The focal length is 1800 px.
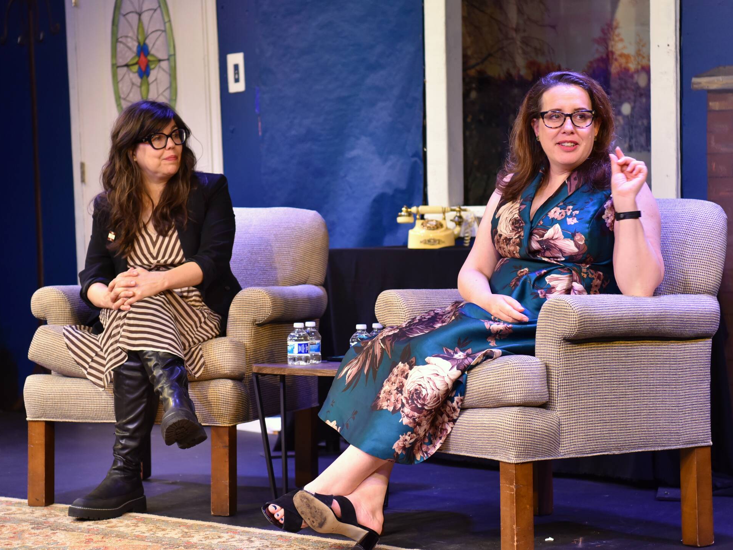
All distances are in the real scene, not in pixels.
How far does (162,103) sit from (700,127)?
2.06 m

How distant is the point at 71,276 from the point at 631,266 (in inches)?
244

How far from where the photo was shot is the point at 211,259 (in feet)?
19.7

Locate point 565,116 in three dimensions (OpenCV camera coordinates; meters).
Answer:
(0.56, -0.44, 5.08)

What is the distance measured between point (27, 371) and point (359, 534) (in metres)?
6.41

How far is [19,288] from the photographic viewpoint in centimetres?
1064

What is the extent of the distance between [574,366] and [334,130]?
4.28m

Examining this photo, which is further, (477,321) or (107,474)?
(107,474)

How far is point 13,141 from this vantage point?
418 inches

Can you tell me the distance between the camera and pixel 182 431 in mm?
5184

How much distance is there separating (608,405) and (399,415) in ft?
1.79

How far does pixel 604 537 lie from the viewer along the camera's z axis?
5119mm

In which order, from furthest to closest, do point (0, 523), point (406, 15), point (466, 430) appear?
point (406, 15) → point (0, 523) → point (466, 430)

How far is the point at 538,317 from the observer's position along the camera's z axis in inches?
183

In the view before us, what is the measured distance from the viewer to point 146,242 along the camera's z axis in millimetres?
6013

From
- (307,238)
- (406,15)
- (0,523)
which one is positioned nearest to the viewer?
(0,523)

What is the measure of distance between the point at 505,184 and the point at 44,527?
173 cm

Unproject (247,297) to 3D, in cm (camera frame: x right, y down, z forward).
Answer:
(-40, 8, 604)

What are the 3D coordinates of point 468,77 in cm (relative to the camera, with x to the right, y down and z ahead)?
(49, -95, 867)

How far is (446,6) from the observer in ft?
26.3

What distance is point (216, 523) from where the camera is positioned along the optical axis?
5.40 meters

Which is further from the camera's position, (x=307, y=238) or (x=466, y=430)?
(x=307, y=238)

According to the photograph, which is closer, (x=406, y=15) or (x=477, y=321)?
(x=477, y=321)
